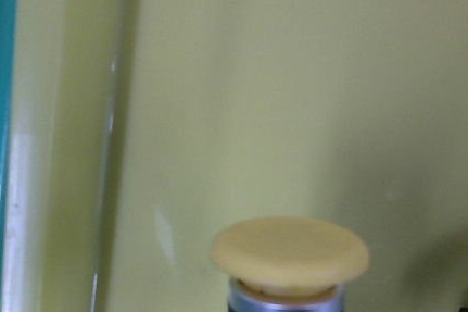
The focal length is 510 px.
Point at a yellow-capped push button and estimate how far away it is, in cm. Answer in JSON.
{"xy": [287, 257], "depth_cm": 13.4}
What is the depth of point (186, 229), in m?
0.194
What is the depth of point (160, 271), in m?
0.198
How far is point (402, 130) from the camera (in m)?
0.186
